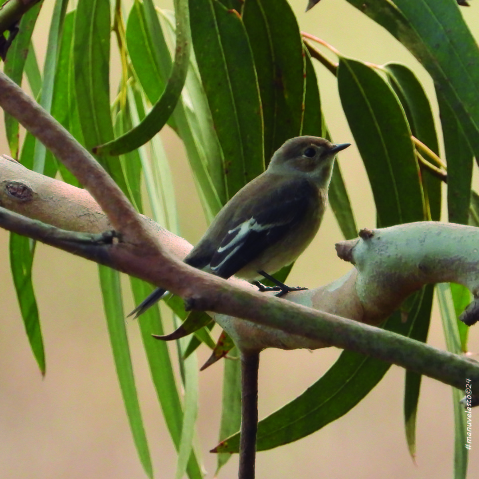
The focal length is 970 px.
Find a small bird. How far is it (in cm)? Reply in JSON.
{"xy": [268, 218], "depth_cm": 44.2}
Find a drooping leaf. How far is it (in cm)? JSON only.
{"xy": [433, 206], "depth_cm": 44.2}
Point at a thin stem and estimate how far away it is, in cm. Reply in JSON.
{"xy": [321, 42], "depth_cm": 44.0}
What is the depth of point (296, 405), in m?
0.398
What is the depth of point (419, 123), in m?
0.450
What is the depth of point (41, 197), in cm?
38.2
